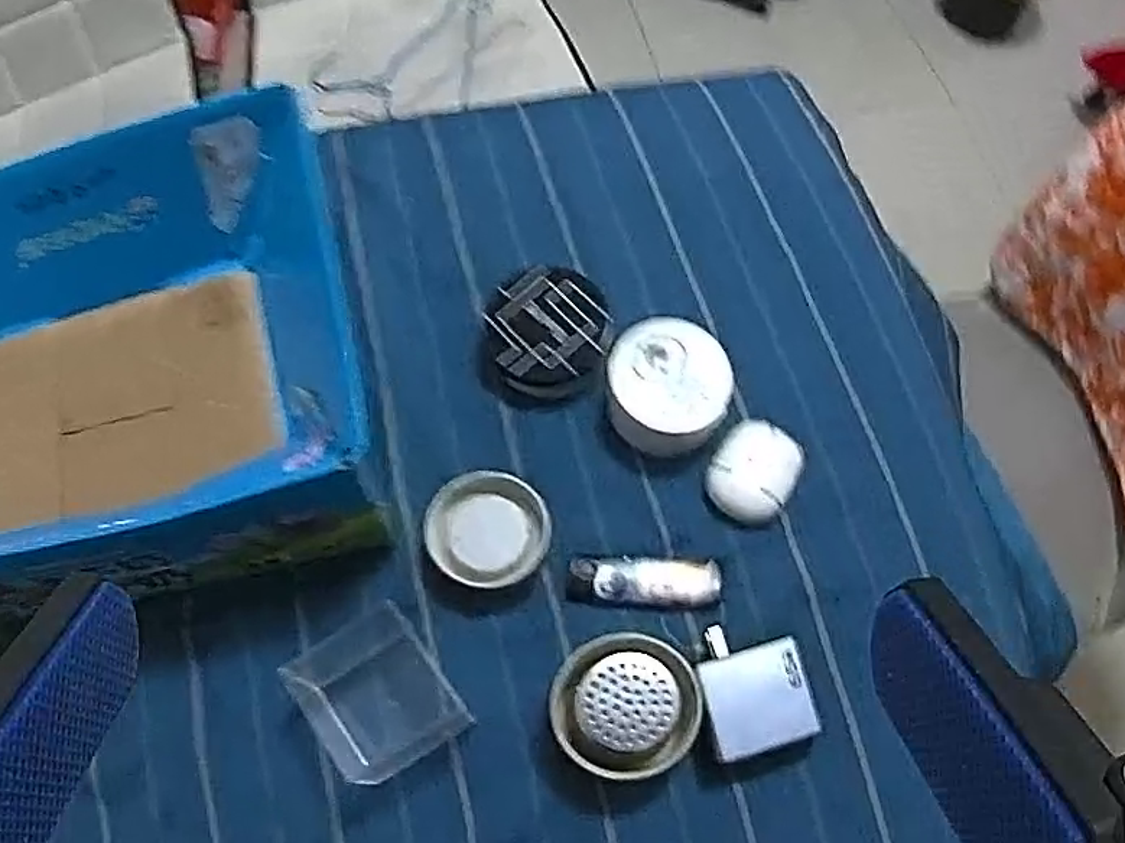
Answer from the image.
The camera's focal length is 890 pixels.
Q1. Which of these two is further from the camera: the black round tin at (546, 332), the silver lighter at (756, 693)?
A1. When the black round tin at (546, 332) and the silver lighter at (756, 693) are compared by camera distance, the farther is the black round tin.

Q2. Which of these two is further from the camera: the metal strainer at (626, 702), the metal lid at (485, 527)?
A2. When the metal strainer at (626, 702) and the metal lid at (485, 527) are compared by camera distance, the farther is the metal lid.

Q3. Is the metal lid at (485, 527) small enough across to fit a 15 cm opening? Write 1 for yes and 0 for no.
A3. 1

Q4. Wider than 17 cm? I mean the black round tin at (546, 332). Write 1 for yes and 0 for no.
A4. 0

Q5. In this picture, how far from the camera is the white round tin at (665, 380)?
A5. The depth of the white round tin at (665, 380) is 46.2 cm.

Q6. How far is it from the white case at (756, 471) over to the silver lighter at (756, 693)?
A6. The estimated distance from the silver lighter at (756, 693) to the white case at (756, 471) is 11.9 cm.

